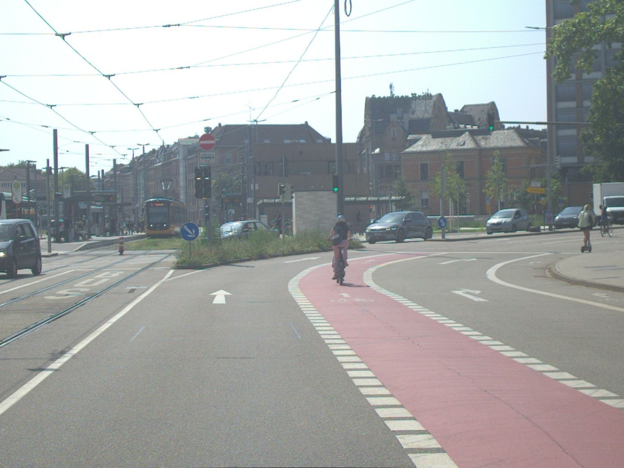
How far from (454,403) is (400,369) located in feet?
8.34

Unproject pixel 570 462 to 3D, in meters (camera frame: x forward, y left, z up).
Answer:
(8.36, -1.61, -1.41)

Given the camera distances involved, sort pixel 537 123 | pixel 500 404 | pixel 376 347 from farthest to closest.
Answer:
pixel 537 123 > pixel 376 347 > pixel 500 404

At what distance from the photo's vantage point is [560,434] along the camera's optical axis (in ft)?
30.9

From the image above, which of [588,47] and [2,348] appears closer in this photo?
[2,348]

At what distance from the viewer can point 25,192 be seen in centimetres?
6871

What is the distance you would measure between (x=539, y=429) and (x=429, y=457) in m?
1.43

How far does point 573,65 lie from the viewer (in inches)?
2078

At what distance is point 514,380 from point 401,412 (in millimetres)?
2524

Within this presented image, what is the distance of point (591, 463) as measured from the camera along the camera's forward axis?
8239mm

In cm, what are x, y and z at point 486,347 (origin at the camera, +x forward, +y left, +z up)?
(1590, -207, -134)

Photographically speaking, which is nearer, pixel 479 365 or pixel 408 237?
pixel 479 365

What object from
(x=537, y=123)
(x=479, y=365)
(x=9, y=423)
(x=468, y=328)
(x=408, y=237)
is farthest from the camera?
(x=408, y=237)

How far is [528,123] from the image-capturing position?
58.1m

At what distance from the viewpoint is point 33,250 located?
37999 mm

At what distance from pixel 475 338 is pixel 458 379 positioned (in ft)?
14.5

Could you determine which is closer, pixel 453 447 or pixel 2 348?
pixel 453 447

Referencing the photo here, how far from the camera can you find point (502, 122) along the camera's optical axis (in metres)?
58.0

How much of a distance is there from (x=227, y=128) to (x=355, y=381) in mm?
33359

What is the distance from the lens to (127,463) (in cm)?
843

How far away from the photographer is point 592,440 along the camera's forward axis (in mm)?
9083

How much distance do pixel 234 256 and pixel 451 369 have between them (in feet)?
102

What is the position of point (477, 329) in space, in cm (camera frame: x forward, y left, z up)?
(1856, -229, -131)
